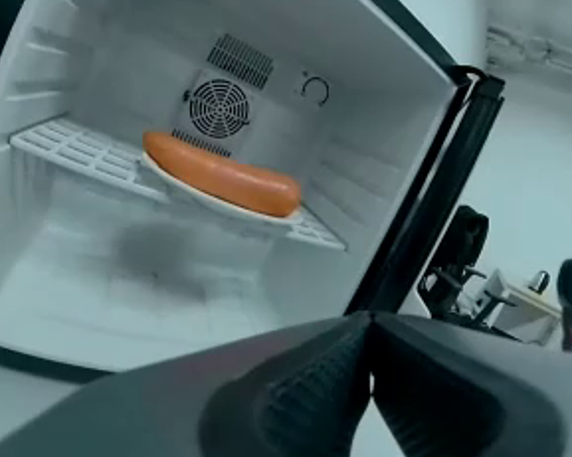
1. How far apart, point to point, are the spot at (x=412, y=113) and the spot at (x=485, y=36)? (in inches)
The real-world distance between the spot at (x=412, y=113) and the spot at (x=485, y=36) is approximately 133.0 in.
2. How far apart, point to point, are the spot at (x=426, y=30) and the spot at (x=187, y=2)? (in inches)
The real-world distance between the spot at (x=426, y=30) and the spot at (x=187, y=2) is approximately 12.2 in.
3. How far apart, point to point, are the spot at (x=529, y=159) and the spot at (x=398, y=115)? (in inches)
The real-world distance between the spot at (x=529, y=159) and the spot at (x=398, y=115) is approximately 139.0 in.
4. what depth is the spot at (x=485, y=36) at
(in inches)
The distance from the camera to the spot at (x=485, y=36) is 90.5 in.
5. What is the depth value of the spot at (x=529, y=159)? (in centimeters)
From the viewpoint of this photo, the spot at (x=529, y=159) is 262.6 cm away.
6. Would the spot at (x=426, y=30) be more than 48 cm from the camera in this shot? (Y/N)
N
